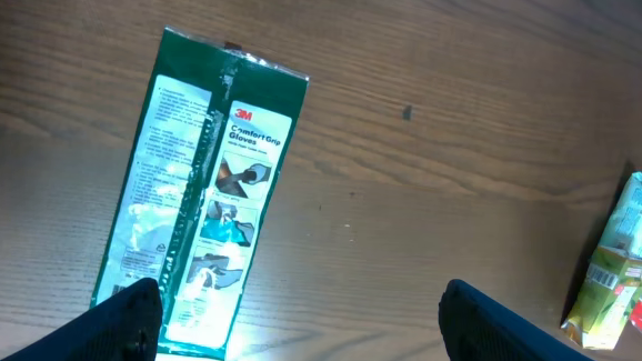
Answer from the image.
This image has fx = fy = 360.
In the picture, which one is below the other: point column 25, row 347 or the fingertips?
point column 25, row 347

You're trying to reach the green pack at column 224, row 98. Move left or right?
left

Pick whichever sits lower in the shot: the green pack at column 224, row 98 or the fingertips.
the fingertips

